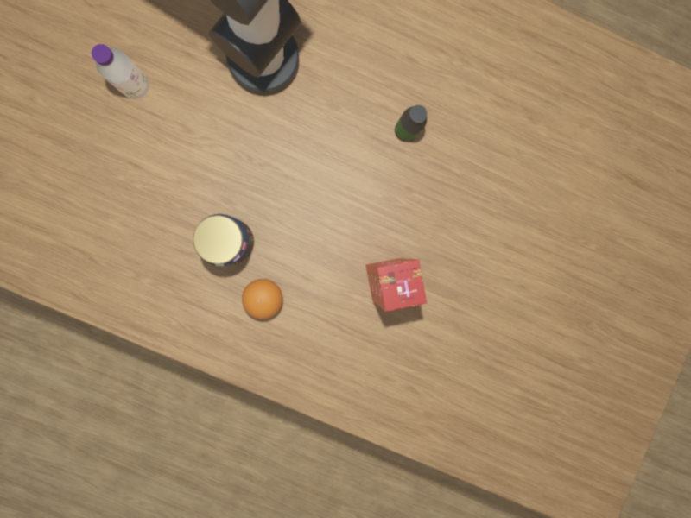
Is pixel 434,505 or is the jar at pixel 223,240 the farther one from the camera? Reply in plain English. Pixel 434,505 sits farther back.
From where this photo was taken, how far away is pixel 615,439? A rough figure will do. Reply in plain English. Maybe 1071 millimeters.
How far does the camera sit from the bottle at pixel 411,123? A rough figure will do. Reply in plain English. Roughly 935 millimeters from the viewpoint.
